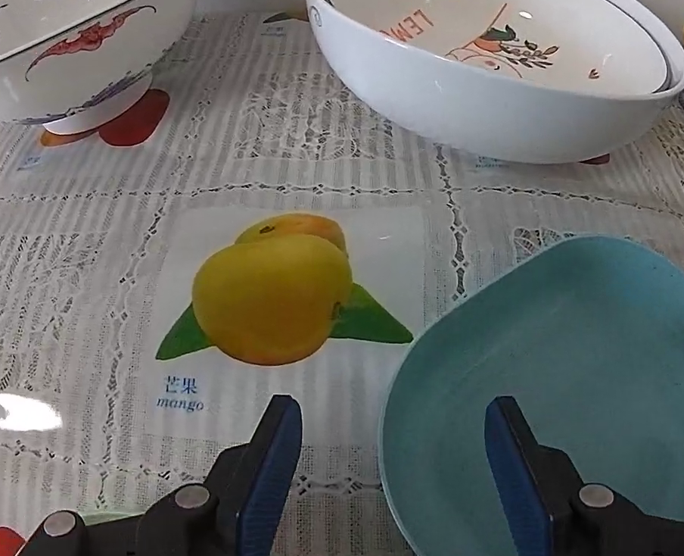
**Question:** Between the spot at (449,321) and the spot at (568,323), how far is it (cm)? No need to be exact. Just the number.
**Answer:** 5

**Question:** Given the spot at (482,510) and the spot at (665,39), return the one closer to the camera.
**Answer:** spot at (482,510)

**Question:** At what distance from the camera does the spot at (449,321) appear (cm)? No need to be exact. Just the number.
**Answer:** 14

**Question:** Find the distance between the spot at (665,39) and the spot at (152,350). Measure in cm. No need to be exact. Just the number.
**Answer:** 29

